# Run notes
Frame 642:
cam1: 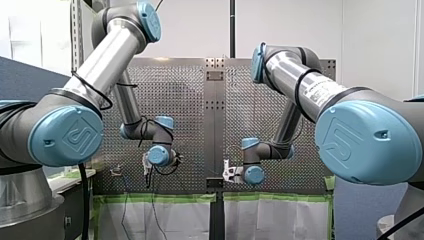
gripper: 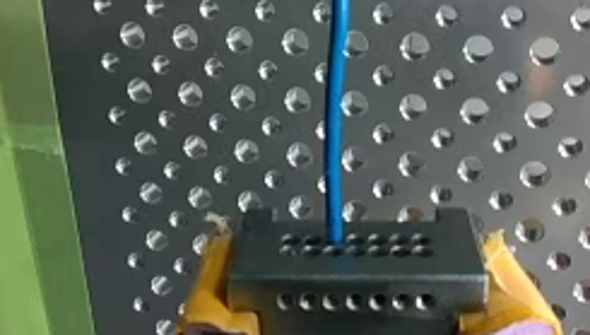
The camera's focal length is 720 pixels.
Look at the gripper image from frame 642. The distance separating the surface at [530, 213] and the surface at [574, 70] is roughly 1.9 in.
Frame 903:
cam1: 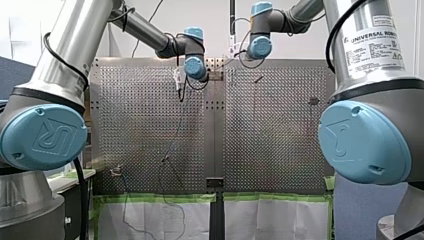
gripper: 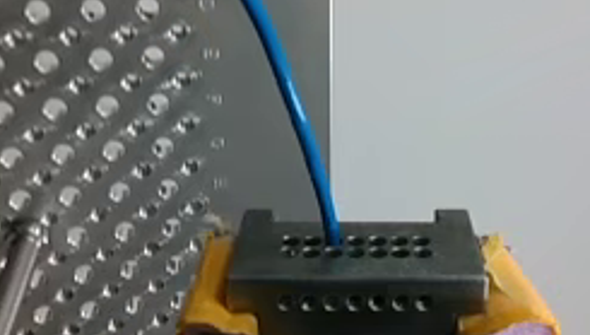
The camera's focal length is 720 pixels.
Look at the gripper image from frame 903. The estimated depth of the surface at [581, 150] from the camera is 43.9 in.
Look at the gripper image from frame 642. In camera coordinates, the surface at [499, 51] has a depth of 8.7 in.
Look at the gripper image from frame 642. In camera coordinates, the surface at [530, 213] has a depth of 9.3 in.
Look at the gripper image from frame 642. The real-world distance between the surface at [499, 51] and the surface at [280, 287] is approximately 5.4 in.
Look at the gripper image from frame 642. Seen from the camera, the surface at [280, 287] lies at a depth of 4.5 in.
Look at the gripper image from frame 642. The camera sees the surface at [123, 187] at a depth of 11.1 in.
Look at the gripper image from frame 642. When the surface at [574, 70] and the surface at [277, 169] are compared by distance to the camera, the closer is the surface at [574, 70].
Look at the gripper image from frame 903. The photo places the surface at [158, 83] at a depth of 11.7 in.
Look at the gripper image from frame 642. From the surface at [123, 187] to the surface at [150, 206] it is 0.5 in.
